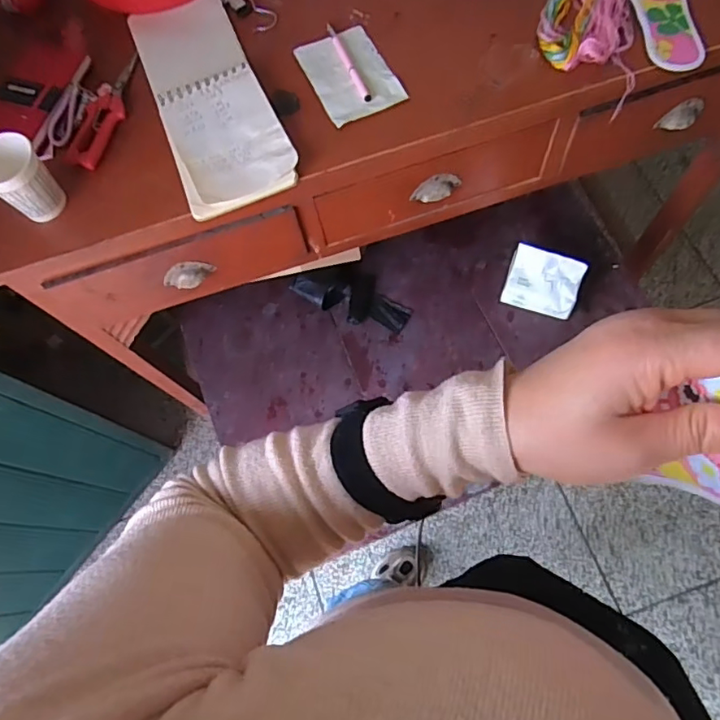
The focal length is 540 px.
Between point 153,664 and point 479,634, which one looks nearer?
point 153,664

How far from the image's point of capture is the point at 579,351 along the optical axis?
0.24 metres

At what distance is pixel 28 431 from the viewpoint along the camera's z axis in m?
0.93

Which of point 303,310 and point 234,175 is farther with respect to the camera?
point 303,310

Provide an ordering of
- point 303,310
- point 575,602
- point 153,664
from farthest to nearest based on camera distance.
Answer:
point 303,310 > point 575,602 > point 153,664

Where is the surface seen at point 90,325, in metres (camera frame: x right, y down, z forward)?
(-0.412, -0.053, 0.828)

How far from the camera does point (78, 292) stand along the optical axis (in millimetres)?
763

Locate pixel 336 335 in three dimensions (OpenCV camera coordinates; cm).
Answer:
(-4.4, -4.6, 99.7)

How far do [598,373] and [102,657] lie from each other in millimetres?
215

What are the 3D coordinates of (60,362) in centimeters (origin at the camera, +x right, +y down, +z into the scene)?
(-73.2, 0.7, 132.4)

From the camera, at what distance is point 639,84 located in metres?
0.69

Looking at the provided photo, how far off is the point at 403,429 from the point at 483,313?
2.381 ft

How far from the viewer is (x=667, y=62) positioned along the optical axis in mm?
674

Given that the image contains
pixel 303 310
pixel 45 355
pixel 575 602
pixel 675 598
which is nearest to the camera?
pixel 575 602

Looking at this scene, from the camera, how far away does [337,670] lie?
0.19 meters

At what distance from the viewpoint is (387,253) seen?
102.0 cm

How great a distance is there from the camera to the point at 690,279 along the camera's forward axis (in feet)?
4.70

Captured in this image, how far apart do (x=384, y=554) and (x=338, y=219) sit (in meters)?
0.82

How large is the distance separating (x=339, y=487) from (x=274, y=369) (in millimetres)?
699

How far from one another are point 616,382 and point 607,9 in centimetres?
69.3

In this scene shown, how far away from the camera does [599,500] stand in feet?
4.14

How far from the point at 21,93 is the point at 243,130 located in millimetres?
318

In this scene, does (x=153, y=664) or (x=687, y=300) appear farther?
(x=687, y=300)
